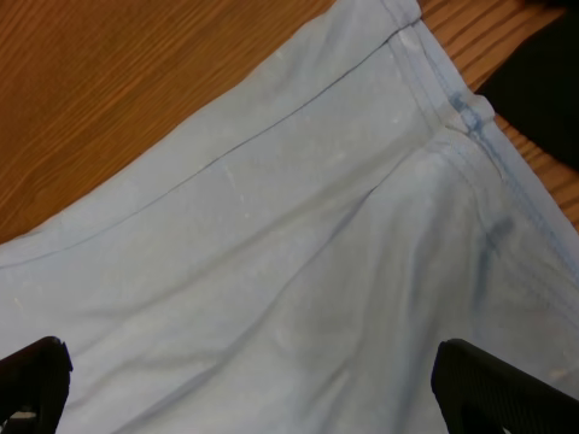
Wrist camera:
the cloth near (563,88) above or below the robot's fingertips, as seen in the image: above
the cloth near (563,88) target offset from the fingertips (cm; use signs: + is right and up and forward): [16.2, 4.8, 14.0]
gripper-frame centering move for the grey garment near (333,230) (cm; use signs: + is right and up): [5.1, -4.0]
